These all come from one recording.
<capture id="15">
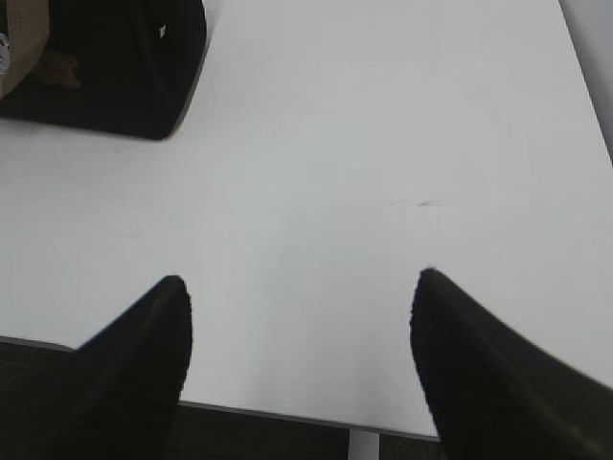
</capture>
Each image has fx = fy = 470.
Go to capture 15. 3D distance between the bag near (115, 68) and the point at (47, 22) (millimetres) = 53
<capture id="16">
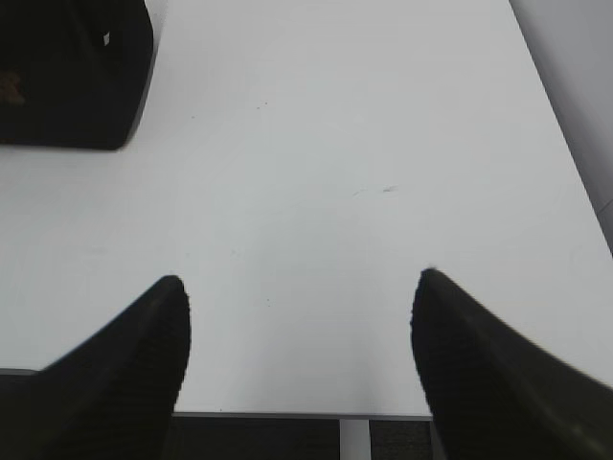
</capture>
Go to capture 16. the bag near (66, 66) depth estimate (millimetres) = 348
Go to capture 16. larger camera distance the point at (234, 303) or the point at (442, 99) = point at (442, 99)
